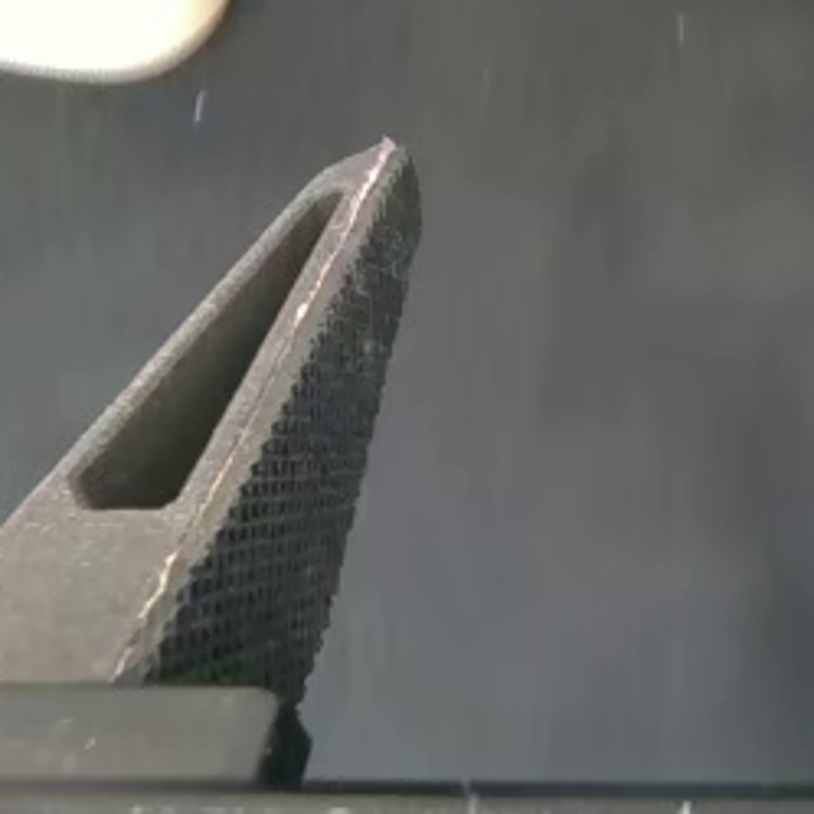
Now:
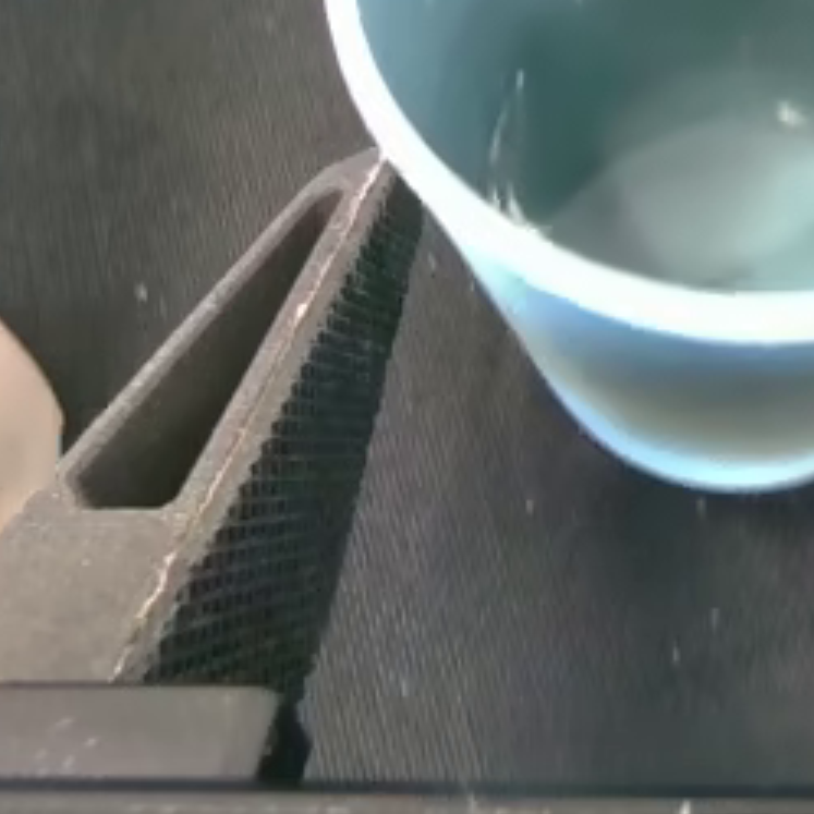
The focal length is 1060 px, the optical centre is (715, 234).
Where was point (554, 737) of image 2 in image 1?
[575, 101]
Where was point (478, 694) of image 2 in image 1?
[526, 79]
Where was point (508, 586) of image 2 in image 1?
[540, 16]
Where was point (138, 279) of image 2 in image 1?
out of view
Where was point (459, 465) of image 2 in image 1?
out of view
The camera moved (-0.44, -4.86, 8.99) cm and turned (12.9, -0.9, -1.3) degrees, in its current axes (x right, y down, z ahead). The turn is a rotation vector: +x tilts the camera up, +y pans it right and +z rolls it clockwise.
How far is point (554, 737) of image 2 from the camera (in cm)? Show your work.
Match in image 1: (575, 101)
Lens distortion: small
Corrected for the turn = (575, 101) rotated by (-12.9, 0.9, 1.3) degrees = (593, 338)
Parallax in y = 338 - 737 = -399 px
Pixels from centre = 338 - 234 = 104 px
Depth = (focal length * move down - pixels from centre * move ahead) / parallax = (1060 * (-4.86) - 104 * 8.99) / (-399) = (-5151.6 - 934.96) / (-399) = -6086.56 / (-399) = 15.3 cm
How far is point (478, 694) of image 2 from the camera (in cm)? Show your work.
Match in image 1: (526, 79)
Lens distortion: small
Corrected for the turn = (526, 79) rotated by (-12.9, 0.9, 1.3) degrees = (545, 315)
Parallax in y = 315 - 694 = -379 px
Pixels from centre = 315 - 234 = 81 px
Depth = (focal length * move down - pixels from centre * move ahead) / parallax = (1060 * (-4.86) - 81 * 8.99) / (-379) = (-5151.6 - 728.19) / (-379) = -5879.79 / (-379) = 15.5 cm
